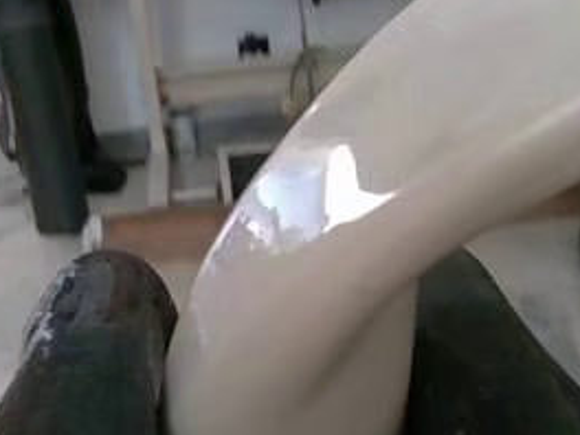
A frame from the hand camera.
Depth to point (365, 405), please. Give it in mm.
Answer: 64 mm
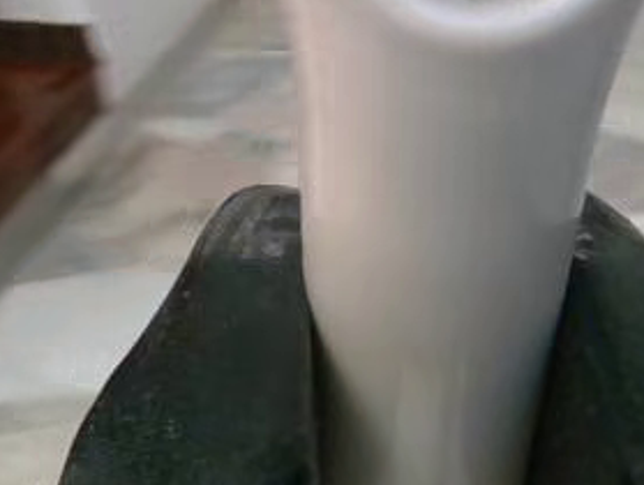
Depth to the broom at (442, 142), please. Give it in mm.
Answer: 60 mm
